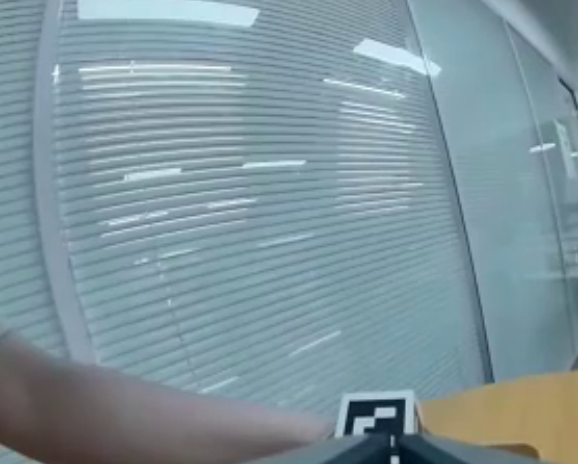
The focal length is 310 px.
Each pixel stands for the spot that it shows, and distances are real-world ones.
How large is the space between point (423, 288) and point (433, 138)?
520 millimetres

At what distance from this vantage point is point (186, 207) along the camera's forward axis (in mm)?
618

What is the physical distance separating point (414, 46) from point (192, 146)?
0.890m

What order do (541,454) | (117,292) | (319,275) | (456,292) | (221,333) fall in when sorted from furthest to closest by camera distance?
(456,292)
(319,275)
(221,333)
(117,292)
(541,454)

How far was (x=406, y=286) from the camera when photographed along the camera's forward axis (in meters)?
0.820

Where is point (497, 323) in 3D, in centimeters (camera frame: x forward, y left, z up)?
(99.2, -79.4, -34.7)

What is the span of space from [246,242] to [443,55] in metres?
1.102

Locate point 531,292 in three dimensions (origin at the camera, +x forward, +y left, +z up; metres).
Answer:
(1.180, -1.142, -0.268)

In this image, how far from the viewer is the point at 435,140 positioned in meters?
0.987

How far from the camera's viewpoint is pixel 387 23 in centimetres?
98.2

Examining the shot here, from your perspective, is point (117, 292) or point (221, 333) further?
point (221, 333)

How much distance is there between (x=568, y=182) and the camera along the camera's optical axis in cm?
177.8

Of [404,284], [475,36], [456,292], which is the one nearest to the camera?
[404,284]

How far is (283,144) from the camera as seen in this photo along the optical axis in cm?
73.0

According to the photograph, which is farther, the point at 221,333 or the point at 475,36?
the point at 475,36

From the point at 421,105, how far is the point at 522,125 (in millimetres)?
955

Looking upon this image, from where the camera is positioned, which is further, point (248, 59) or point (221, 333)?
point (248, 59)

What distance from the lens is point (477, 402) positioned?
0.482 metres

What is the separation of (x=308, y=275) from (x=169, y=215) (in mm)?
309

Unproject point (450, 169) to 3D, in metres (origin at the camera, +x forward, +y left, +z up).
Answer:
(0.989, -0.542, 0.233)

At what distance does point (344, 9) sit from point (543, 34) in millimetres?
2711

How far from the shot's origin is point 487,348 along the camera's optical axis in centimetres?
94.4

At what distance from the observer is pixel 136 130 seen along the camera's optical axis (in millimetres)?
599
